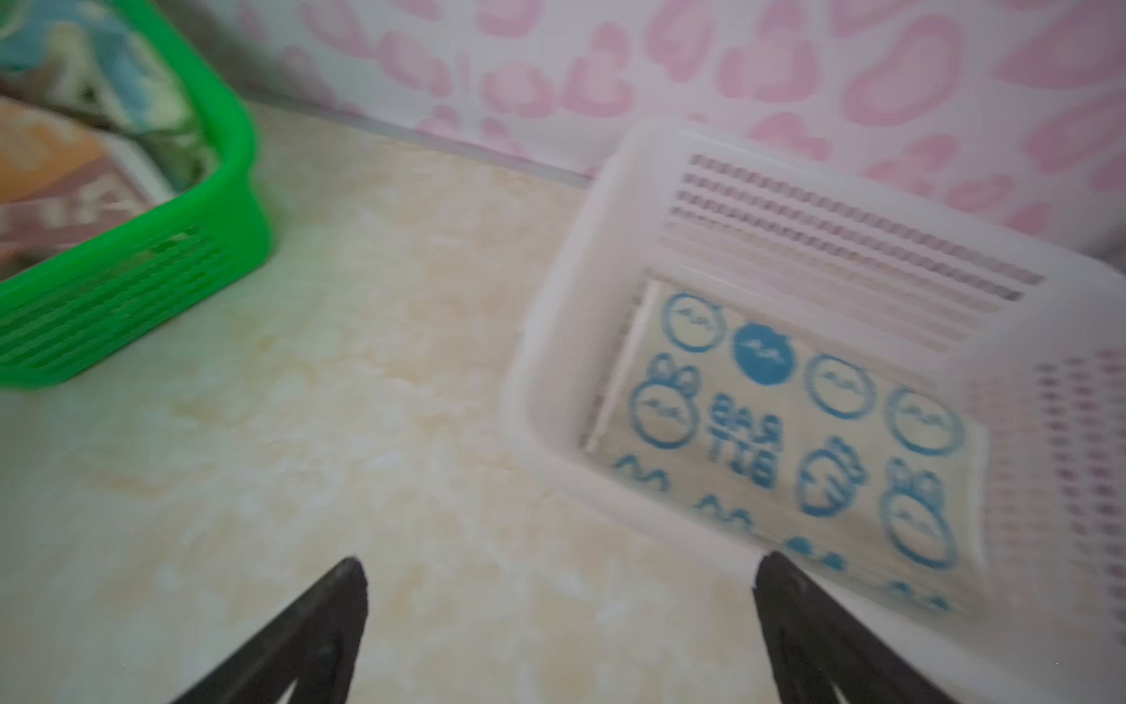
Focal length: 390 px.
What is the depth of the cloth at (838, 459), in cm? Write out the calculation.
Physical size ≈ 26.3 cm
Edge pixels: (613, 369), (978, 516)
Size in pixels = √((978 - 613)² + (516 - 369)²) = 393 px
Depth = focal length · physical size / size in pixels = 390 · 26.3 / 393 = 26.1 cm
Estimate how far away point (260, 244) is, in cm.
31.9
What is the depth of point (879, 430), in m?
0.286
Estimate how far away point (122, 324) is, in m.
0.277
